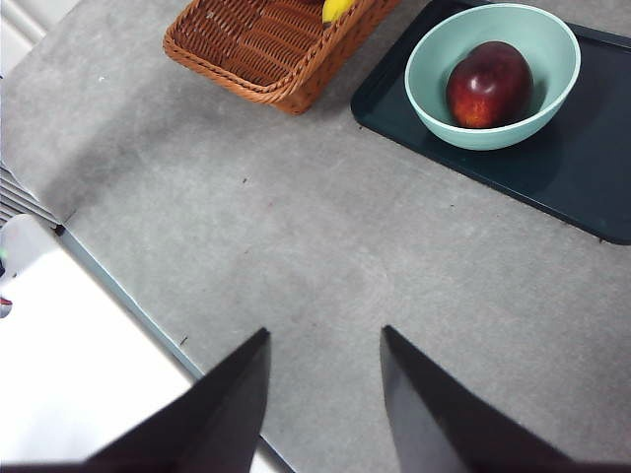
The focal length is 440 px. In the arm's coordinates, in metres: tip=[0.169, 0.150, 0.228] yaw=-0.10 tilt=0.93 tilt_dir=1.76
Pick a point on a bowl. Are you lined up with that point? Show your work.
Bowl: pixel (434, 47)
Where the gripper would land if lowered straight down: (433, 425)
Offset right in the image ≈ 0.038 m
Offset up in the image ≈ 0.281 m
Image right, in the arm's axes = (cos(yaw), sin(yaw)) = (cos(-0.10), sin(-0.10)) = (0.995, -0.100)
Image up, in the arm's axes = (-sin(yaw), cos(yaw)) = (0.100, 0.995)
Move = offset right × image right + offset up × image up = 0.038 × (0.995, -0.100) + 0.281 × (0.100, 0.995) = (0.066, 0.276) m
Target = tip + move = (0.169, 0.150) + (0.066, 0.276) = (0.235, 0.426) m
Distance to move = √(0.066² + 0.276²) = 0.284 m
Lined up (within 0.02 m)? 0.284 ≥ 0.02, so no
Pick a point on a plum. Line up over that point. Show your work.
Plum: pixel (490, 83)
Where the gripper would land if lowered straight down: (433, 425)
Offset right in the image ≈ 0.073 m
Offset up in the image ≈ 0.218 m
Image right, in the arm's axes = (cos(yaw), sin(yaw)) = (cos(-0.10), sin(-0.10)) = (0.995, -0.100)
Image up, in the arm's axes = (-sin(yaw), cos(yaw)) = (0.100, 0.995)
Move = offset right × image right + offset up × image up = 0.073 × (0.995, -0.100) + 0.218 × (0.100, 0.995) = (0.094, 0.210) m
Target = tip + move = (0.169, 0.150) + (0.094, 0.210) = (0.263, 0.360) m
Distance to move = √(0.094² + 0.210²) = 0.230 m
Lined up before moving (within 0.02 m)? 0.230 ≥ 0.02, so no
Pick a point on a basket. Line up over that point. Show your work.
Basket: pixel (257, 50)
Where the gripper would land if lowered straight down: (433, 425)
Offset right in the image ≈ -0.145 m
Offset up in the image ≈ 0.382 m
Image right, in the arm's axes = (cos(yaw), sin(yaw)) = (cos(-0.10), sin(-0.10)) = (0.995, -0.100)
Image up, in the arm's axes = (-sin(yaw), cos(yaw)) = (0.100, 0.995)
Move = offset right × image right + offset up × image up = -0.145 × (0.995, -0.100) + 0.382 × (0.100, 0.995) = (-0.106, 0.395) m
Target = tip + move = (0.169, 0.150) + (-0.106, 0.395) = (0.063, 0.545) m
Distance to move = √((-0.106)² + 0.395²) = 0.409 m
Lined up before moving (within 0.02 m)? 0.409 ≥ 0.02, so no
